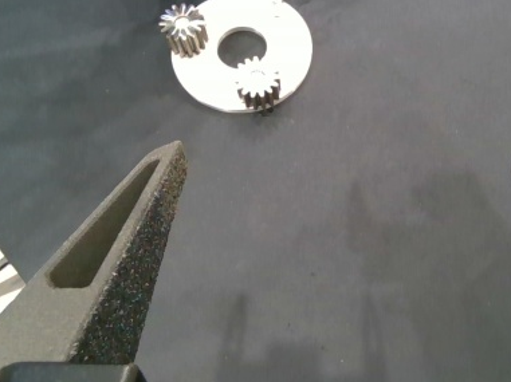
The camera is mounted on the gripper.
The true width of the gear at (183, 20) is 3.7 centimetres.
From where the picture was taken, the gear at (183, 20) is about 40.3 centimetres away.
